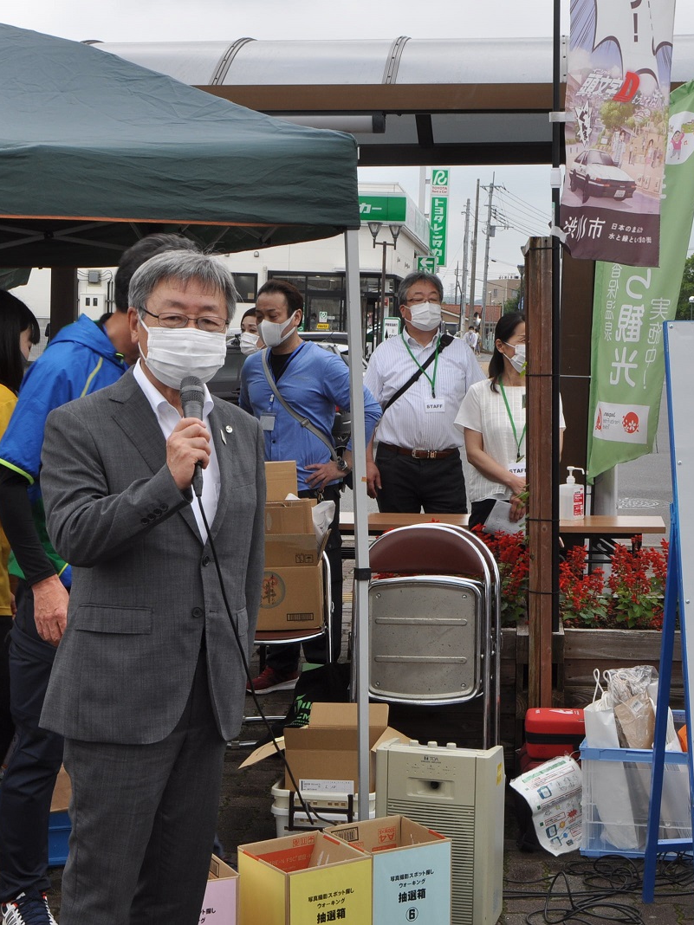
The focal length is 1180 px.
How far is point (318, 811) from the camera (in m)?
4.26
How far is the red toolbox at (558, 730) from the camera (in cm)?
469.9
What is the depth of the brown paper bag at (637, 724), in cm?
448.0
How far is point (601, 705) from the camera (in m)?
4.46
